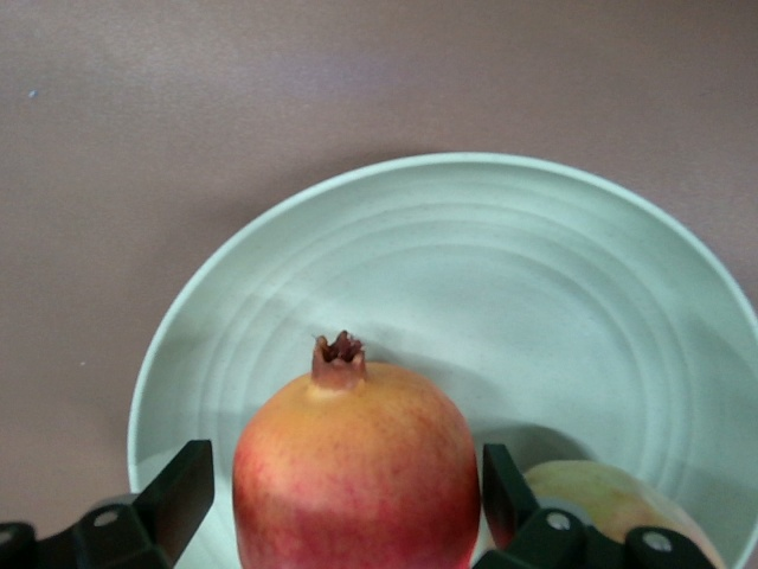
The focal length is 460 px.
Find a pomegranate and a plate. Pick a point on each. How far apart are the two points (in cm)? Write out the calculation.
Pomegranate: pixel (353, 474), depth ≈ 11.6 cm
Plate: pixel (583, 328), depth ≈ 17.1 cm
Offset across the image ≈ 8.8 cm
Depth offset = 17.1 − 11.6 = 5.5 cm
Straight-line distance = √(offset across the image² + depth offset²) = √(8.8² + 5.5²) = 10.4 cm
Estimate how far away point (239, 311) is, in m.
0.16
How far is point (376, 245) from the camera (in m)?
0.16
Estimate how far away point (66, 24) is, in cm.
15.0
